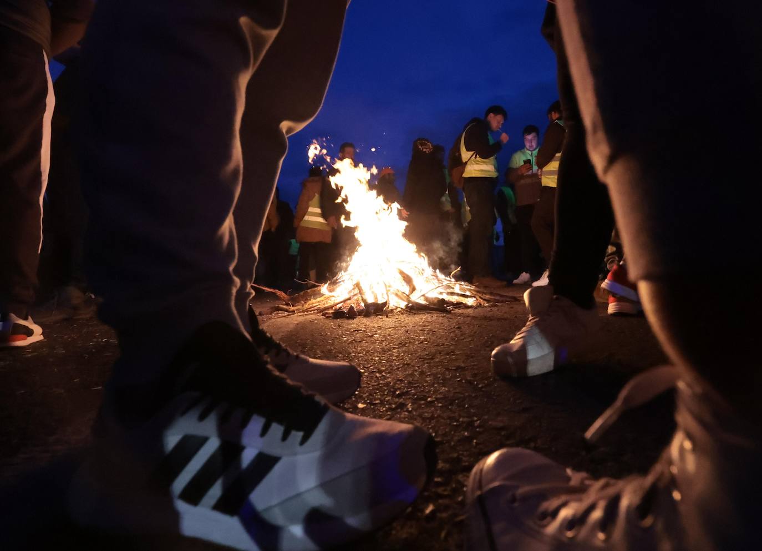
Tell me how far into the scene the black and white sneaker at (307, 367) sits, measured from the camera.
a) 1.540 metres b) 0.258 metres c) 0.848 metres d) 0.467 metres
c) 0.848 metres

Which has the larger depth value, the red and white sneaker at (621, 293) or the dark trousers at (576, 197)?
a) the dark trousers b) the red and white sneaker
b) the red and white sneaker

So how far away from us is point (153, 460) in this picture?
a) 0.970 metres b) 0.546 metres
b) 0.546 metres

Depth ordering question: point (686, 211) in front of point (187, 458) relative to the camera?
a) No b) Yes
b) Yes

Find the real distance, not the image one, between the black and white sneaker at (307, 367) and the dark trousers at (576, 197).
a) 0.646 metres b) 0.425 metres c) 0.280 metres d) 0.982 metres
a) 0.646 metres

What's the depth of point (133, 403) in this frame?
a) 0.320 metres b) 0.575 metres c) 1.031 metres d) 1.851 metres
b) 0.575 metres

